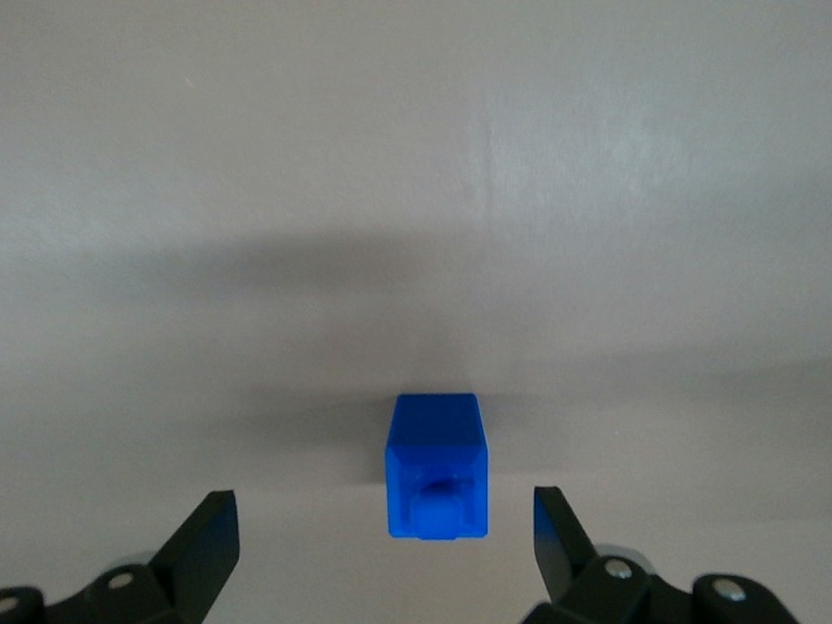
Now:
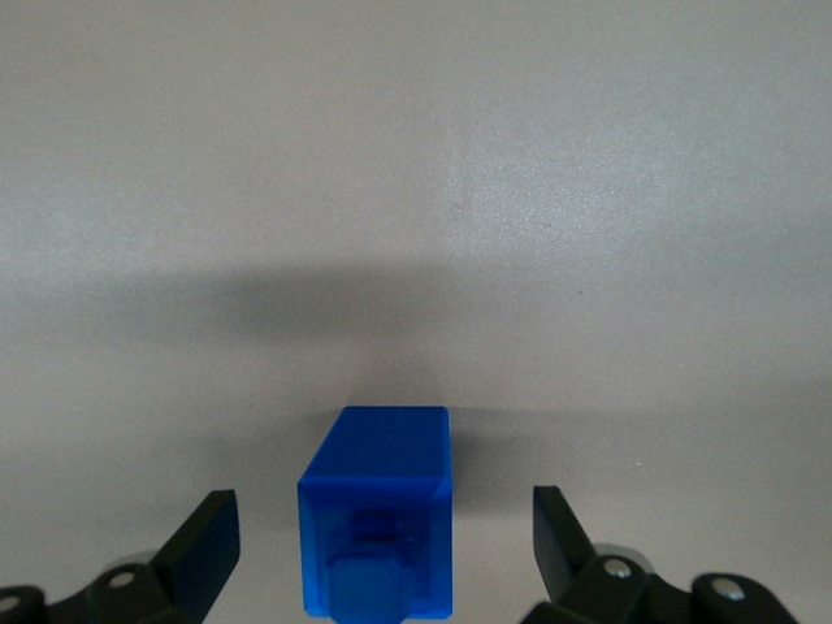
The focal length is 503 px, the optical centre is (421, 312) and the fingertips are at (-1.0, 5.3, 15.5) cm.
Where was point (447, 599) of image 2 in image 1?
[484, 524]
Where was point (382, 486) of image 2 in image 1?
[442, 451]
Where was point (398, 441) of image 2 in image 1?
[446, 419]
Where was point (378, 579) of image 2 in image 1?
[443, 510]
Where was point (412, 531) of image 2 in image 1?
[463, 480]
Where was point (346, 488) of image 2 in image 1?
[418, 452]
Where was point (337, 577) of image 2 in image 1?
[417, 509]
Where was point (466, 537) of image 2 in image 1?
[492, 487]
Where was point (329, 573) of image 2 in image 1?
[413, 507]
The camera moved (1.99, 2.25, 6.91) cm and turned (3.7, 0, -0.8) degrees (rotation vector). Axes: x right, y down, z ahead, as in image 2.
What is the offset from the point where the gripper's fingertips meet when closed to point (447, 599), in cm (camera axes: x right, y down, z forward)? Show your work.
Same point in image 1: (484, 524)
Lens distortion: small
With the camera's turn undone = (484, 524) rotated by (-3.7, 0, 0.8) degrees = (483, 564)
Disparity in x = 483 - 447 = 36 px
Pixels from centre = 483 - 421 = 62 px
Depth = (focal length · move right - pixels from centre · move ahead) / disparity = (503 · 1.99 - 62 · 6.91) / 36 = (1000.97 - 428.42) / 36 = 572.55 / 36 = 15.9 cm
Right of the camera = (x - centre x) · depth / focal length = (447 - 421) · 15.9 / 503 = 0.8 cm
Down from the camera = (y - centre y) · depth / focal length = (599 - 312) · 15.9 / 503 = 9.1 cm
From the fingertips = (right, down, depth) - fingertips = (0.8, 9.1, 15.9) - (-1.0, 5.3, 15.5) = (1.8, 3.8, 0.4) cm
Is that point where the fingertips would close? no
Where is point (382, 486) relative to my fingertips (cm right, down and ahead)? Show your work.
Same point in image 1: (442, 451)
Lens distortion: small
With the camera's turn undone = (442, 451) rotated by (-3.7, 0, 0.8) degrees = (440, 487)
Disparity in x = 440 - 382 = 58 px
Pixels from centre = 440 - 421 = 19 px
Depth = (focal length · move right - pixels from centre · move ahead) / disparity = (503 · 1.99 - 19 · 6.91) / 58 = (1000.97 - 131.29) / 58 = 869.68 / 58 = 15.0 cm
Right of the camera = (x - centre x) · depth / focal length = (382 - 421) · 15.0 / 503 = -1.2 cm
Down from the camera = (y - centre y) · depth / focal length = (486 - 312) · 15.0 / 503 = 5.2 cm
From the fingertips = (right, down, depth) - fingertips = (-1.2, 5.2, 15.0) - (-1.0, 5.3, 15.5) = (-0.2, -0.1, -0.5) cm
Is that point where the fingertips would close? yes
